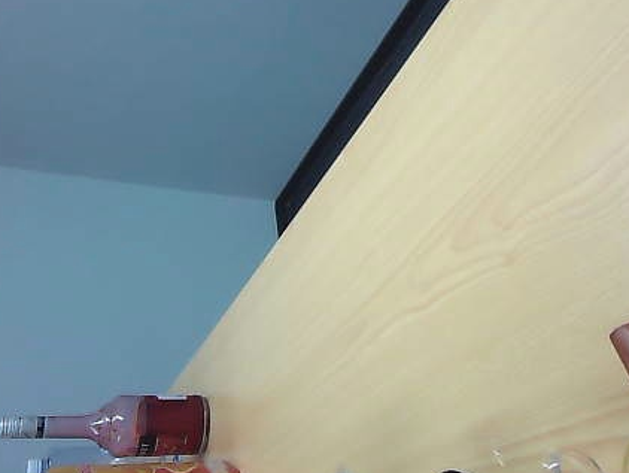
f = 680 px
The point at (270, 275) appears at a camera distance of 34.5 in.
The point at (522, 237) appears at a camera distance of 17.4 in.
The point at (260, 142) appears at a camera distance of 98.0 in.
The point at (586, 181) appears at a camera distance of 15.5 in.
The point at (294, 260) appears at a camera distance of 31.7 in.
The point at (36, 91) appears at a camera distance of 83.6 in.
